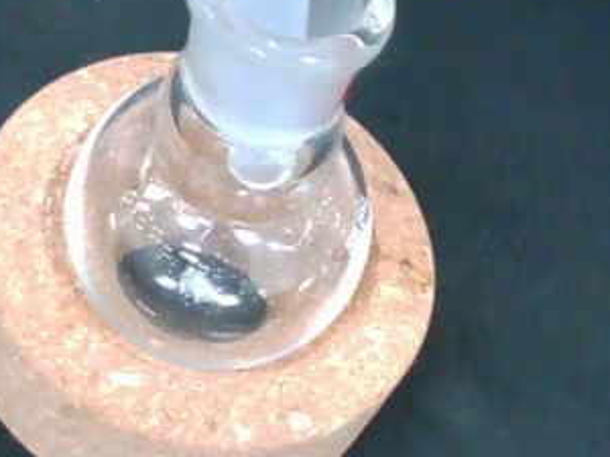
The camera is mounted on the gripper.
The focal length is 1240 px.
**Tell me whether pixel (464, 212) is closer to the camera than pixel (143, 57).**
no

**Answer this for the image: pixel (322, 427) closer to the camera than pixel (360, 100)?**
yes

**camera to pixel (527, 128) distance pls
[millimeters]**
286 mm

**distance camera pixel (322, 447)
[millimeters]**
203 mm

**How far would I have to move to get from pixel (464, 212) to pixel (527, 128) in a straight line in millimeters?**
32 mm

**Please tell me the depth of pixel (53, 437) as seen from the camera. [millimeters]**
199 mm

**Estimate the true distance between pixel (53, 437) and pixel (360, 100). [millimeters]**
112 mm

